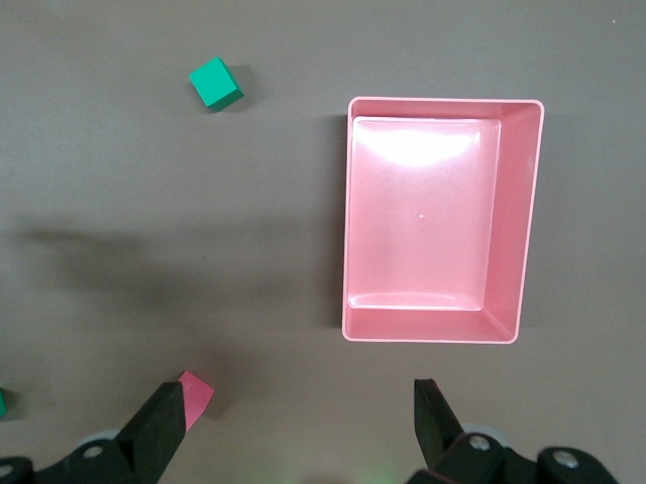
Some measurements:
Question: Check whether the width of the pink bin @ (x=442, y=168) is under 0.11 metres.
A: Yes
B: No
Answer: B

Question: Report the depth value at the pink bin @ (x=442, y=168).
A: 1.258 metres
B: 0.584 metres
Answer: B

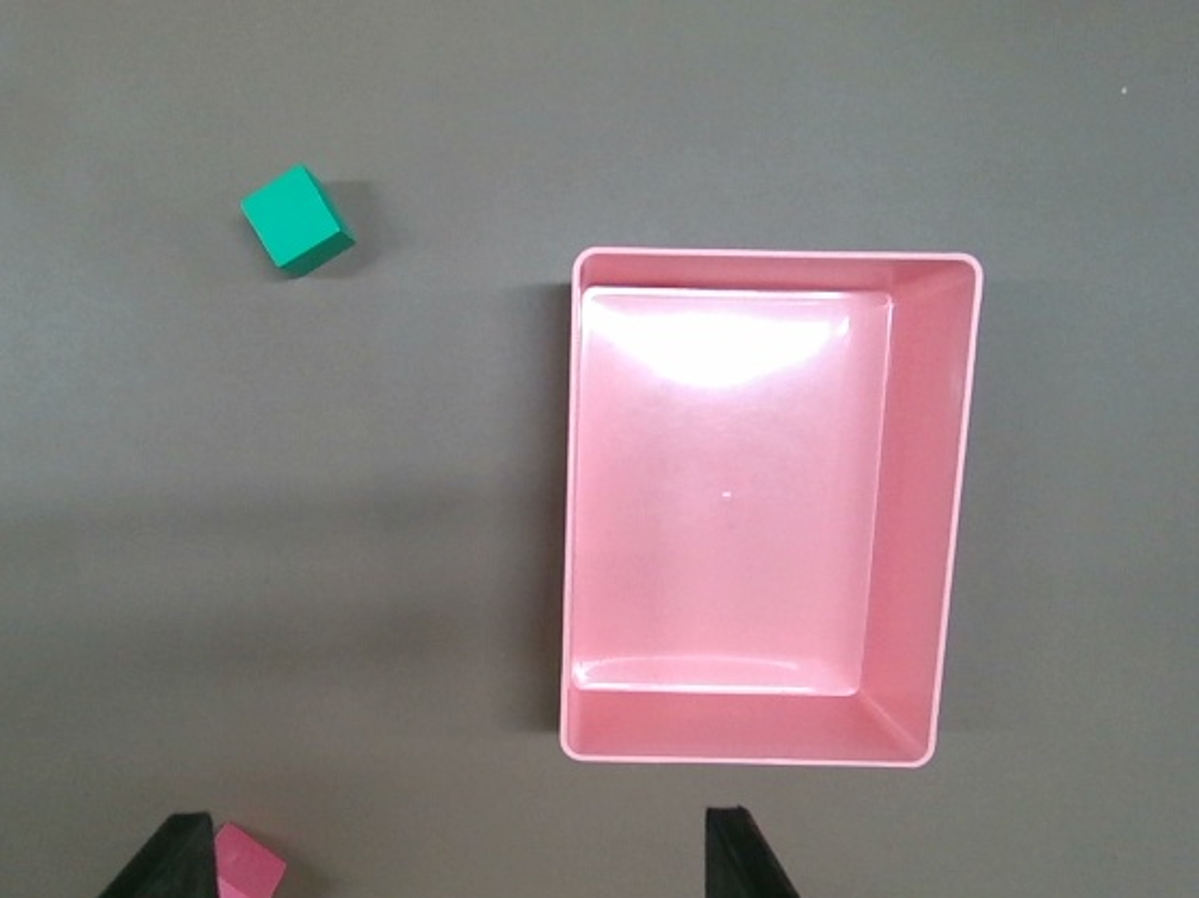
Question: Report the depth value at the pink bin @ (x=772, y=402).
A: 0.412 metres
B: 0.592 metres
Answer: B

